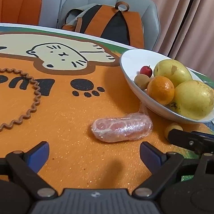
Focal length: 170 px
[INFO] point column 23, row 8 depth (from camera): 71 centimetres
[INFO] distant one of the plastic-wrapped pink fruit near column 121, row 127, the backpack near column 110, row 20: The backpack
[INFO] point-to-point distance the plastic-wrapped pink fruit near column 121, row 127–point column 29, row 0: 90 centimetres
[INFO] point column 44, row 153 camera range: 12 centimetres
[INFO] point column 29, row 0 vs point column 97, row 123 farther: Point column 29, row 0
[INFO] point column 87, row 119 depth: 21 centimetres
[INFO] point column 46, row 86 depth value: 23 centimetres
